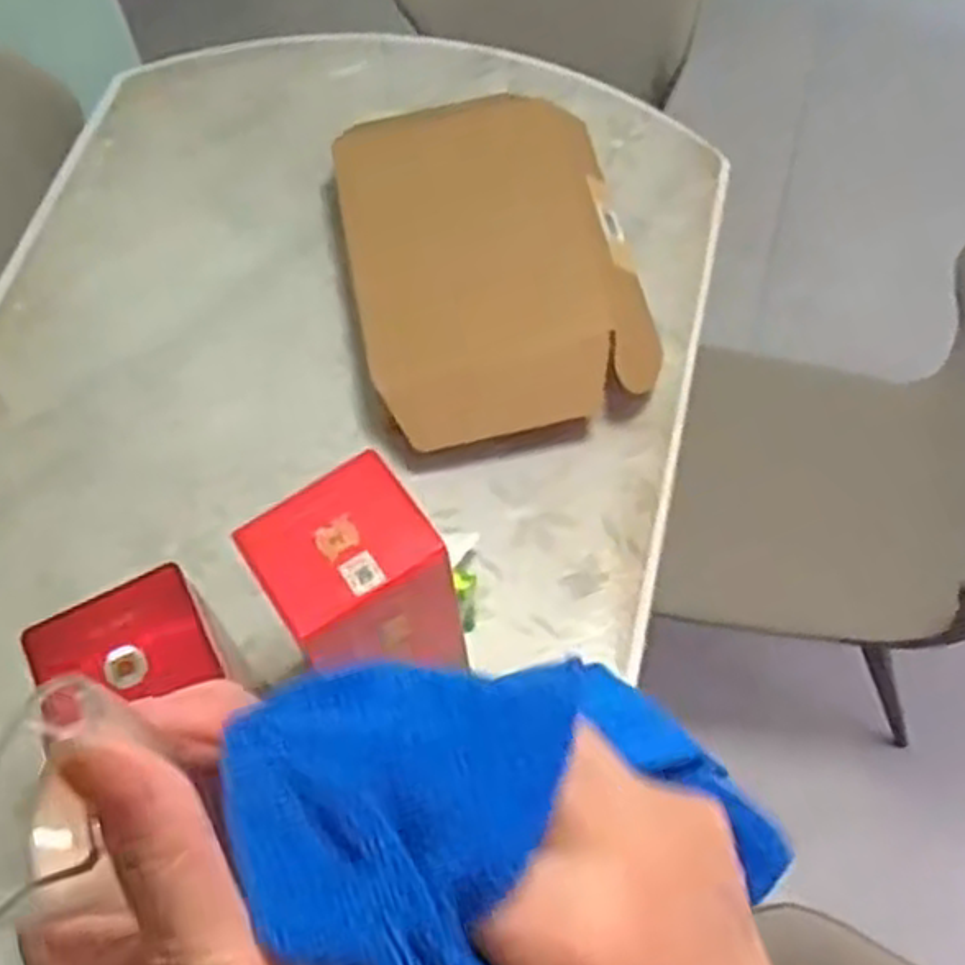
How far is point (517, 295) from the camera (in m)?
1.090
